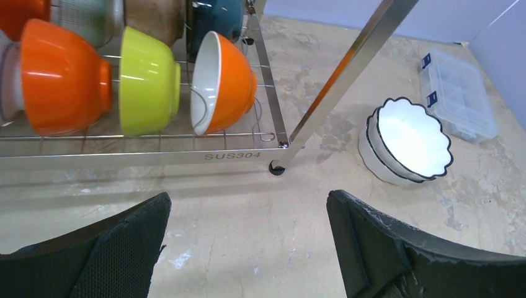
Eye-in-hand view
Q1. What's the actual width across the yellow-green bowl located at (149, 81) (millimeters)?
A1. About 59 mm

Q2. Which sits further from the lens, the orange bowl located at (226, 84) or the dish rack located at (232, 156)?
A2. The dish rack

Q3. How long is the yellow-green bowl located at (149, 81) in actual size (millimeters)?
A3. About 95 mm

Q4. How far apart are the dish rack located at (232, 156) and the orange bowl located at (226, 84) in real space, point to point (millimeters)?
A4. About 86 mm

